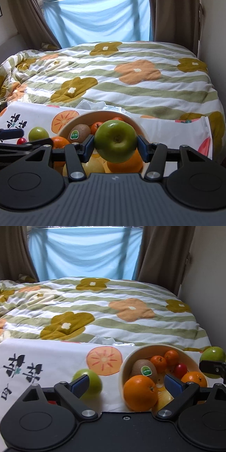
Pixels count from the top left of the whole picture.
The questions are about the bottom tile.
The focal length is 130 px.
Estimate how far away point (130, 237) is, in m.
1.031
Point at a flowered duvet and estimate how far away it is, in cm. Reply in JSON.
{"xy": [129, 313], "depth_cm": 75.8}
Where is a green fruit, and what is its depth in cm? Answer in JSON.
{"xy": [94, 382], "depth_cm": 20.4}
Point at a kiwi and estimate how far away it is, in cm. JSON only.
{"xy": [144, 370], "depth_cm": 23.3}
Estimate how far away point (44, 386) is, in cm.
21.8
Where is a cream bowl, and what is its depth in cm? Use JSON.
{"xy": [127, 361], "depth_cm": 25.4}
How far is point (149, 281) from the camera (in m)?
1.287
